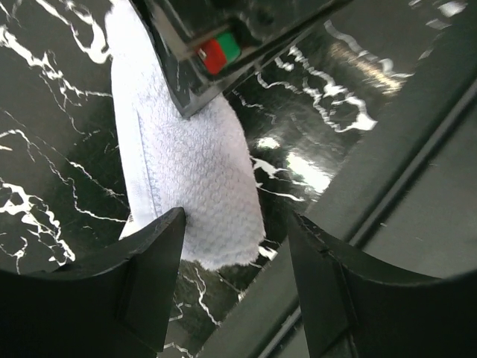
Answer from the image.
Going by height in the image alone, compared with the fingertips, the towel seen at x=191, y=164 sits higher.
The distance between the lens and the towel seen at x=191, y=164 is 0.15 meters.
